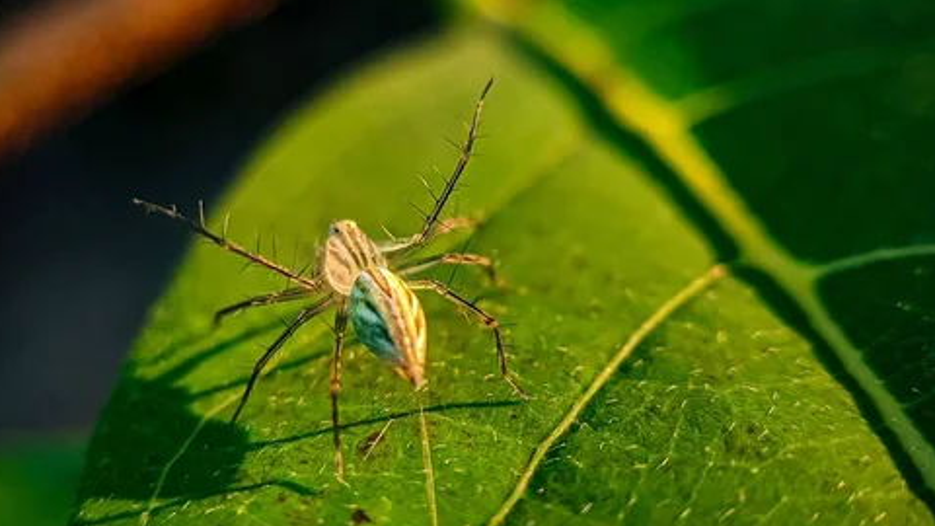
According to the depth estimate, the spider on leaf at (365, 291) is 77 mm from the camera.
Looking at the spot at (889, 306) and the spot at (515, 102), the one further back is the spot at (515, 102).
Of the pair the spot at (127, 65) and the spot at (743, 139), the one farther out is the spot at (127, 65).
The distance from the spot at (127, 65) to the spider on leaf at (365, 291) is 37 mm.
